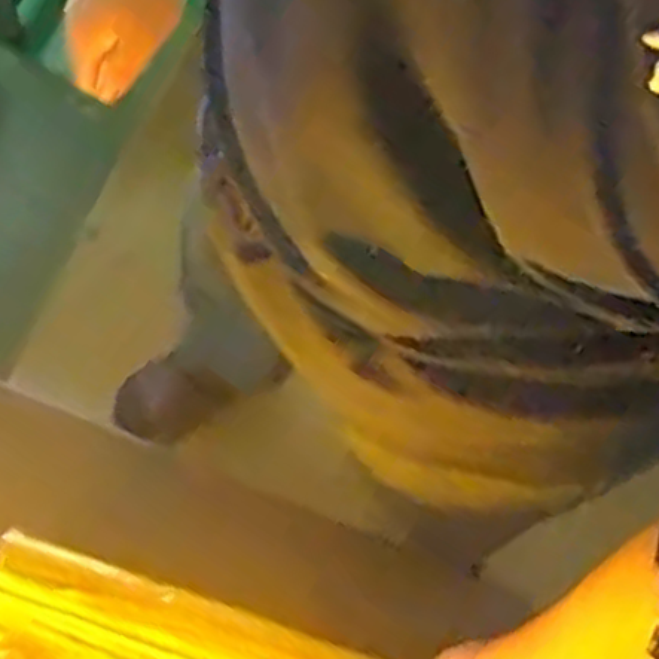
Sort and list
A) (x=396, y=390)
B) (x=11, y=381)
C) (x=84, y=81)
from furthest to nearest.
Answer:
(x=11, y=381)
(x=84, y=81)
(x=396, y=390)

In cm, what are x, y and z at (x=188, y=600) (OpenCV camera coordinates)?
(-10.2, 19.6, 71.1)

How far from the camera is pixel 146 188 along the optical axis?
5.066 feet

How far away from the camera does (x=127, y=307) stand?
1477mm

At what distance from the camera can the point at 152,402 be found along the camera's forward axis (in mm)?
1320

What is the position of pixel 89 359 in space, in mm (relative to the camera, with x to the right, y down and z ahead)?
(-349, 44, 1442)

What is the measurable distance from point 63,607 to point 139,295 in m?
0.815

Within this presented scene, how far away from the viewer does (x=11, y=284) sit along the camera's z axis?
67.98 inches

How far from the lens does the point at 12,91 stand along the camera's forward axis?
182.1 centimetres

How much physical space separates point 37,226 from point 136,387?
560 mm

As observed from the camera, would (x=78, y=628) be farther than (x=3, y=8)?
No

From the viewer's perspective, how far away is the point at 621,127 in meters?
0.243

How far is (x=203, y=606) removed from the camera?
71.1cm

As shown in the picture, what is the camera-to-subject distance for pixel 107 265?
150.6cm

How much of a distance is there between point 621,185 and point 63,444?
1.251 meters

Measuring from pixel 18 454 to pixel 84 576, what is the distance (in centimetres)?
72.1

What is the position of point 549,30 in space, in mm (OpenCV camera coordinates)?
(51, -70, 242)

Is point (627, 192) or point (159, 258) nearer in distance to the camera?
point (627, 192)

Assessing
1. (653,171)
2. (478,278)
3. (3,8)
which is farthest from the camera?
(3,8)

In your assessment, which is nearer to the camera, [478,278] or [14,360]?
[478,278]

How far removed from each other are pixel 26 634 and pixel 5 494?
678mm

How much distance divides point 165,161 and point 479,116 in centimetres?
132.6

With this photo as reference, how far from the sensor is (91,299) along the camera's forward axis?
148.5 centimetres
